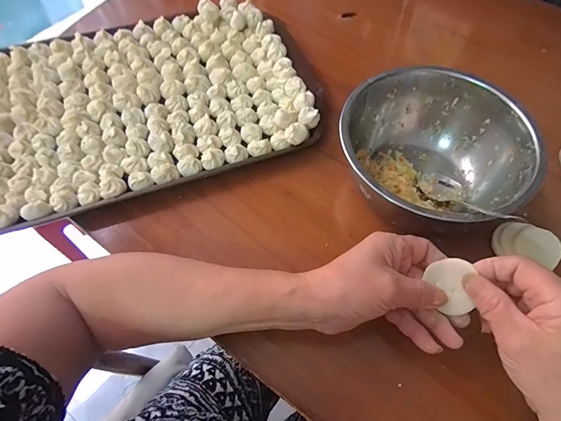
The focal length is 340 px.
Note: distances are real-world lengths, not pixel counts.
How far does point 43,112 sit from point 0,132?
52mm

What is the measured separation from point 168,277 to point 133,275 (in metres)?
0.029

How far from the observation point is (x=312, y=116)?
396 mm

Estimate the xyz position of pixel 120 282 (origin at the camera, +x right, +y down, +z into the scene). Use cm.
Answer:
(-13.0, 6.0, 27.7)

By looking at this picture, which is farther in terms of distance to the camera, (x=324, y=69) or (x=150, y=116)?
(x=324, y=69)

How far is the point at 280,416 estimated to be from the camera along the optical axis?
738 millimetres

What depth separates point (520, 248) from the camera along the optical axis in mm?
310

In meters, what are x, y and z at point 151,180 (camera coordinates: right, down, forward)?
(-0.138, -0.031, 0.377)

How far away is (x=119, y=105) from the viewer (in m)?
0.436

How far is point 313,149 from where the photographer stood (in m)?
0.403

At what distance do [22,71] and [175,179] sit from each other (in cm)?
27.9

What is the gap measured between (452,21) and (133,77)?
2.496 feet

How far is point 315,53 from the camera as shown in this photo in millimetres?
621

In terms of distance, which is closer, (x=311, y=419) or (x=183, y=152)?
(x=311, y=419)

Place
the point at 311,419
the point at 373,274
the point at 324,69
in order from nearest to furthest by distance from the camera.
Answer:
the point at 373,274
the point at 311,419
the point at 324,69

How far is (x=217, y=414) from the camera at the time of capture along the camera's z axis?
0.473 metres

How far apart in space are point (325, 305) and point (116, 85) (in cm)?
38.8

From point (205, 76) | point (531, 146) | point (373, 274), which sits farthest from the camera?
point (205, 76)

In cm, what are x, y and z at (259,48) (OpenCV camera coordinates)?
(-2.8, -22.0, 48.9)

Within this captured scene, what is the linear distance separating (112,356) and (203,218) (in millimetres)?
350

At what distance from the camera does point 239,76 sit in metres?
0.463

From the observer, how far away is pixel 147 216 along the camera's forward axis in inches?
15.23

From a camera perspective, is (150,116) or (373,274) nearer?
(373,274)
